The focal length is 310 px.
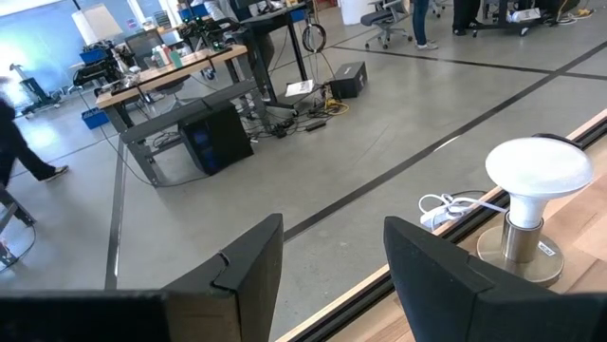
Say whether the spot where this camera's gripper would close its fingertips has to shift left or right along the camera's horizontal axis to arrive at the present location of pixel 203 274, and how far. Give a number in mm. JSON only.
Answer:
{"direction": "left", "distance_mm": 32}

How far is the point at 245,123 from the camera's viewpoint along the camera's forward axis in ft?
9.925

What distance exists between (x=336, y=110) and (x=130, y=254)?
213.4 cm

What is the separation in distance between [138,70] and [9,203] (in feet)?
5.430

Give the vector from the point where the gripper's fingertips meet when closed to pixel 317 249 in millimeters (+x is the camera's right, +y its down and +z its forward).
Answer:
(50, 393, 1567)

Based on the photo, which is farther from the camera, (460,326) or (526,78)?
(526,78)

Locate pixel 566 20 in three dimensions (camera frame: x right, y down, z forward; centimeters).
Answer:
(292.5, -171.9, 341.7)

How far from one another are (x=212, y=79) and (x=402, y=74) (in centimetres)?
213.9

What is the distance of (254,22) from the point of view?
2814 millimetres

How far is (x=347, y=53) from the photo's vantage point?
4.507m

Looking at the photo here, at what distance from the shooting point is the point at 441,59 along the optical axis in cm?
347.0

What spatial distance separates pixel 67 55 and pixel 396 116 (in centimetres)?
526.2

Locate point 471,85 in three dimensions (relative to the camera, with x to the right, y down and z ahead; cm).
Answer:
(150.3, -80.4, 276.9)

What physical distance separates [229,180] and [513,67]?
9.108 ft

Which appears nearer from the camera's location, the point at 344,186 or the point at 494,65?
the point at 344,186

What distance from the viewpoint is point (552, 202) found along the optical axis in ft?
1.579

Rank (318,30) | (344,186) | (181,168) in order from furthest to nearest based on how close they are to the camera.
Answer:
(318,30), (181,168), (344,186)

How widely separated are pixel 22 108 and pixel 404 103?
5858 millimetres

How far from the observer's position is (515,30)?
11.786ft

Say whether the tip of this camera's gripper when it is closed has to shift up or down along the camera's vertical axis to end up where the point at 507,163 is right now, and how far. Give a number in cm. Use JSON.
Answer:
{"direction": "up", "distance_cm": 3.0}

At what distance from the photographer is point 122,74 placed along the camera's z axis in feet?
8.120

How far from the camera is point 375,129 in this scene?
2.563 metres

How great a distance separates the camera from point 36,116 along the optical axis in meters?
5.349

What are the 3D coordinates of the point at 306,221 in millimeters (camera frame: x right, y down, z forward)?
(4, 292, 1875)

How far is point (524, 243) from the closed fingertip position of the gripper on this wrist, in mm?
381

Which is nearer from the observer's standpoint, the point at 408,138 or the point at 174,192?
the point at 408,138

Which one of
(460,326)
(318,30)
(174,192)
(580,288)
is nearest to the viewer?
(460,326)
